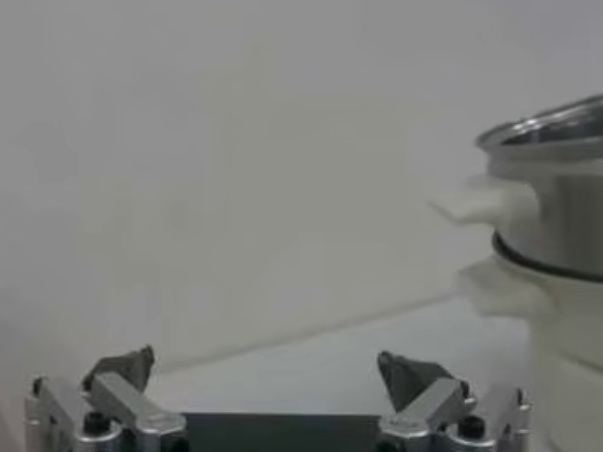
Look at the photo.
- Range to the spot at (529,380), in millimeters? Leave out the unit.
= 520
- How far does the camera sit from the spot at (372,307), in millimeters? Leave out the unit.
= 727
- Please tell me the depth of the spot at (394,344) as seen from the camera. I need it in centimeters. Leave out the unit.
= 64.2
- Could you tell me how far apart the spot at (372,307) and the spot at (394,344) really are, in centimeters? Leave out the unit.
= 9.1
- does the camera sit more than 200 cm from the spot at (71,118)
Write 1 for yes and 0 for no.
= 0
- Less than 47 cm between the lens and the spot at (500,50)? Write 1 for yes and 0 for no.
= 0
